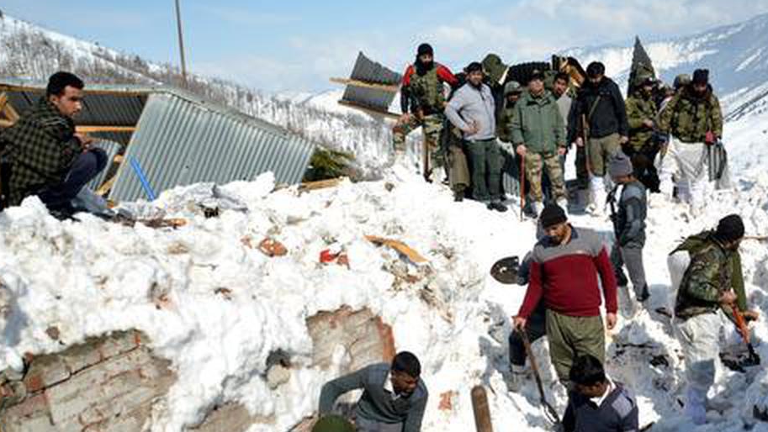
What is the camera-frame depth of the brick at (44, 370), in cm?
384.8
